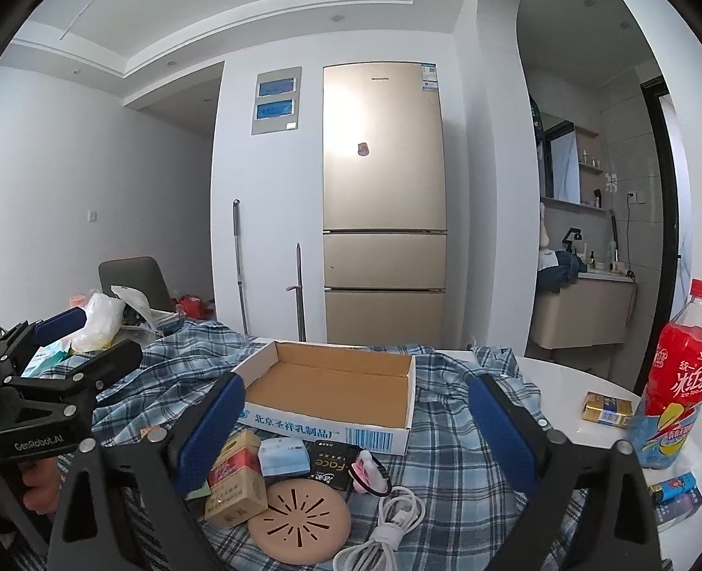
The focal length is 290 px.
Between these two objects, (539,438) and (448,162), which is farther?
(448,162)

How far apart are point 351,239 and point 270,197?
826 mm

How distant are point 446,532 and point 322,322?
1.686 metres

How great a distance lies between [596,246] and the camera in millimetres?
1445

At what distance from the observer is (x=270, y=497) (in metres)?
0.180

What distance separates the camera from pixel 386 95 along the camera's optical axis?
1053 millimetres

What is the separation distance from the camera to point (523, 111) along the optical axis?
1.029 m

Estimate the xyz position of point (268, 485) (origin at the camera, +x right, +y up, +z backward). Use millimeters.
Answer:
(-71, -169, -192)

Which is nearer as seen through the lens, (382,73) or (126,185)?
(382,73)

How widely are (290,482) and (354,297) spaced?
1049 millimetres

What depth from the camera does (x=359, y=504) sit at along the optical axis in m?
0.197

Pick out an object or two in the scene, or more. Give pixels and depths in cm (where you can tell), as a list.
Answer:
- round pink disc (299, 518): 16.5 cm
- red drink bottle (675, 388)
- black sachet (329, 463): 22.8 cm
- gold pack (606, 407)
- coiled white cable (387, 532)
- pink hair tie (366, 471)

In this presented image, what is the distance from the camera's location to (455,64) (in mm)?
1406

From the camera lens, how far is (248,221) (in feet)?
5.786

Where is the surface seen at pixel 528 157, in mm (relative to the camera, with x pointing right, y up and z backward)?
(848, 625, -1077)

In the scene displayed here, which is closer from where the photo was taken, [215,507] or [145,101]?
[215,507]

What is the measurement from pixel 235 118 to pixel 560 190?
2525mm

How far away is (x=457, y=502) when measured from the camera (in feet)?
0.619
